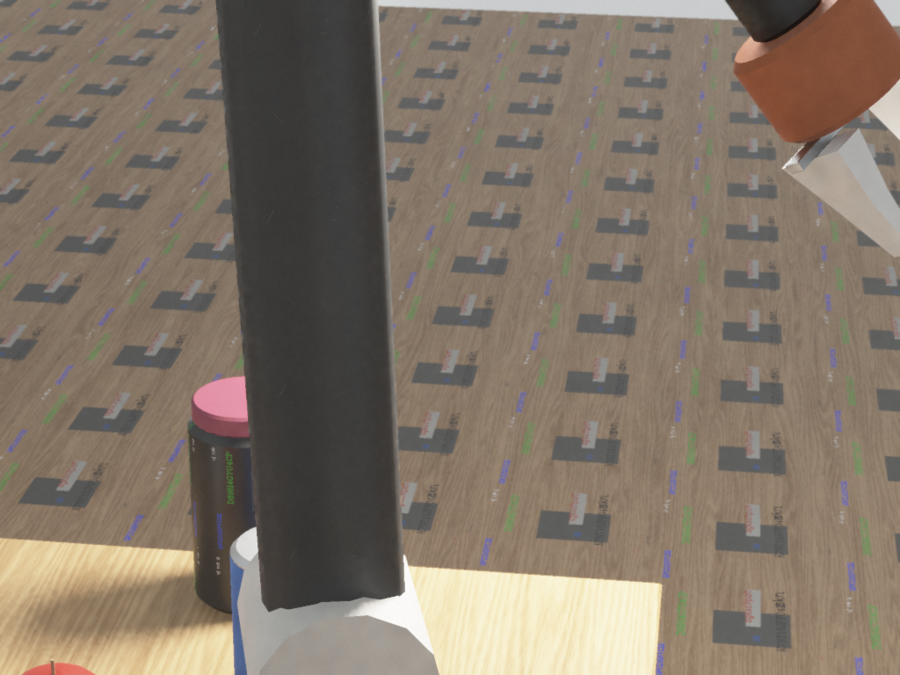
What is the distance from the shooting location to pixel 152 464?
10.860 feet

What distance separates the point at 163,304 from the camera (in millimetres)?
3905

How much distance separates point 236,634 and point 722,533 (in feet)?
5.987

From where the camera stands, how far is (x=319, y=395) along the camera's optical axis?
1117mm

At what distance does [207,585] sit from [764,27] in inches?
24.11

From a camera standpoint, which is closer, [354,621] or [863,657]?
[354,621]

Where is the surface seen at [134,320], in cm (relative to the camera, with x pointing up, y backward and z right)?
(3.0, -383.6, -55.7)

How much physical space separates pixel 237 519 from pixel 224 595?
6.2 cm

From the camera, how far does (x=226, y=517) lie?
58.61 inches

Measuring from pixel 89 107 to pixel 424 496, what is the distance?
6.905 feet

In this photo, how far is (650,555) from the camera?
120.36 inches

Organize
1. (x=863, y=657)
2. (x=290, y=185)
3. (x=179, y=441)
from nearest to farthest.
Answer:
(x=290, y=185), (x=863, y=657), (x=179, y=441)

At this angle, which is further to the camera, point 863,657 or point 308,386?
point 863,657

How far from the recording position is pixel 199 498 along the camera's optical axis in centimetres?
149.8

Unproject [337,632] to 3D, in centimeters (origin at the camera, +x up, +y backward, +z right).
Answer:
(-15.7, -115.3, -6.0)

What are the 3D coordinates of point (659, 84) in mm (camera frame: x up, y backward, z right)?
(608, -5214, 504)

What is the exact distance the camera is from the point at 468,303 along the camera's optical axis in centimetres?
391.9

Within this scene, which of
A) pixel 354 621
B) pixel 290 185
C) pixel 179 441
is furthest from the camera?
pixel 179 441

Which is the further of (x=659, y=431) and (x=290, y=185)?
(x=659, y=431)

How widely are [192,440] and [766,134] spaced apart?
11.558 ft

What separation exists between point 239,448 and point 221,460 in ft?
0.052

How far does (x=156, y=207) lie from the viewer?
4.381 meters

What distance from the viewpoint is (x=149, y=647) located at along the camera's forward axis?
1484 millimetres
